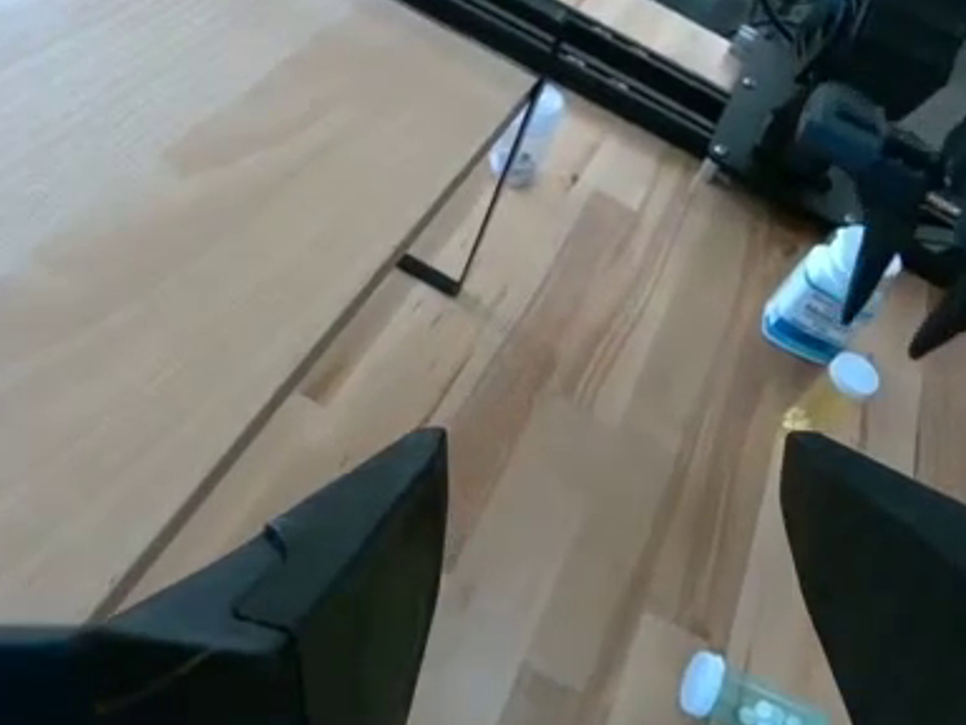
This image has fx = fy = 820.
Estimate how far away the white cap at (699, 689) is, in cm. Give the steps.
Real size ~ 2.7 cm
Edges: (692, 713), (712, 653)
Size in the image = sqrt((712 - 692)**2 + (713 - 653)**2) = 63 px
Depth = focal length * real size / size in the image = 820 * 2.7 / 63 = 35.1 cm
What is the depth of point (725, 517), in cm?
42.9
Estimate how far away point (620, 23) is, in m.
0.680
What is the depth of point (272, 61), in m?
0.306
